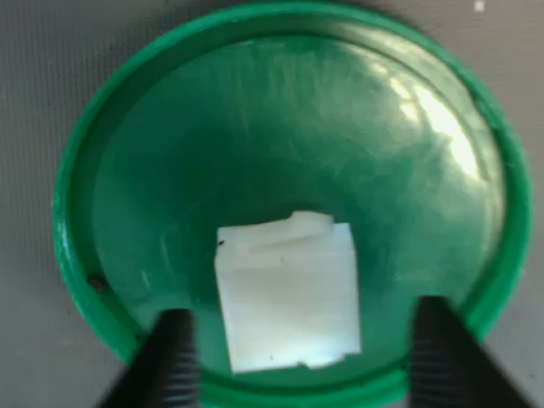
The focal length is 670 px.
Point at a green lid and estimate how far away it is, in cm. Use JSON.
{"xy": [292, 113], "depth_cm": 12.1}
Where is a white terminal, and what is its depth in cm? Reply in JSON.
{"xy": [290, 291], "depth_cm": 12.6}
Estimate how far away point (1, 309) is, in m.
0.142
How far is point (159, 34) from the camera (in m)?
0.117
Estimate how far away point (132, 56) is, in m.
0.119
